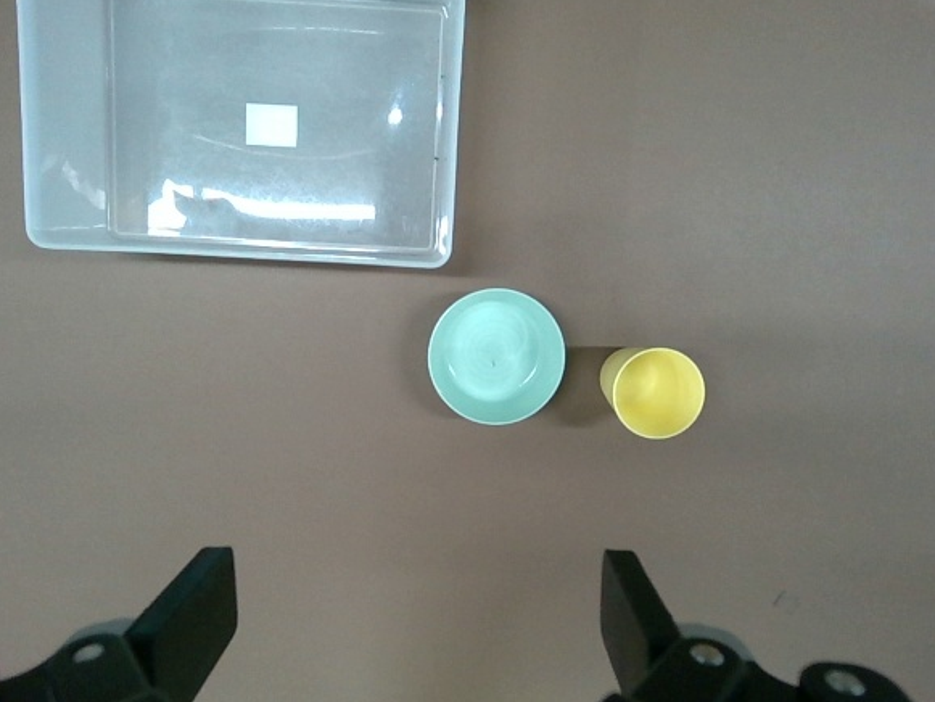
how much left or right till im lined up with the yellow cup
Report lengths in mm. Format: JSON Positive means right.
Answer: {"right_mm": 187}
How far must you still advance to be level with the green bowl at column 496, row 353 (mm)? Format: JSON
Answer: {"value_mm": 427}
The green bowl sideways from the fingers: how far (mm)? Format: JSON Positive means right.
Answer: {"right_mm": 46}
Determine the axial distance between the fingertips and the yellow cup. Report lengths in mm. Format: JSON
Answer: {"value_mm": 399}
